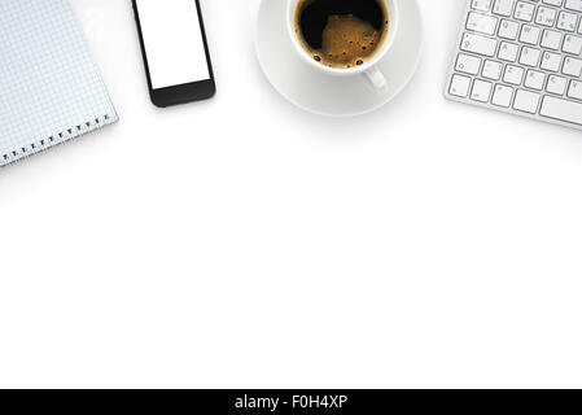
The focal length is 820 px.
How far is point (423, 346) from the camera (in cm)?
72.3
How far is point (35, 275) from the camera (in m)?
0.72
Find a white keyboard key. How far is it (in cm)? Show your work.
Location: (478, 44)
Endpoints: (462, 42), (495, 48)
Size in pixels = sqrt((495 - 462)^2 + (48 - 42)^2) = 34 px
Physical size: about 2.9 cm
Distance from the camera = focal length * physical size / size in pixels = 820 * 2.9 / 34 = 69.9 cm
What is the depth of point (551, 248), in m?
0.72
